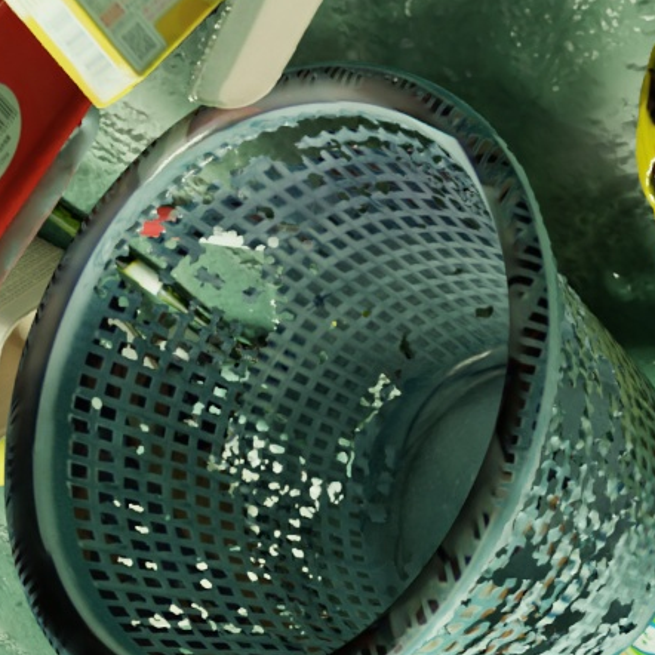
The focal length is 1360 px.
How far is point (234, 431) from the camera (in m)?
0.714
